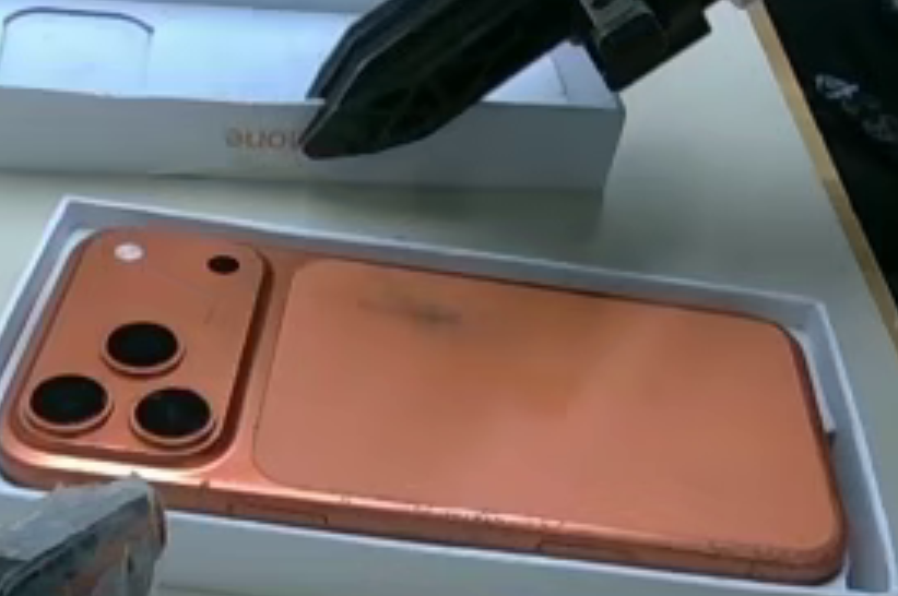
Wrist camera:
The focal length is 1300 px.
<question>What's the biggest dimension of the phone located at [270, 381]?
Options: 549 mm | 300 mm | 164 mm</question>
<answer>164 mm</answer>
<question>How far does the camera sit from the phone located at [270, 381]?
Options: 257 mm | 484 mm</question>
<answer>257 mm</answer>
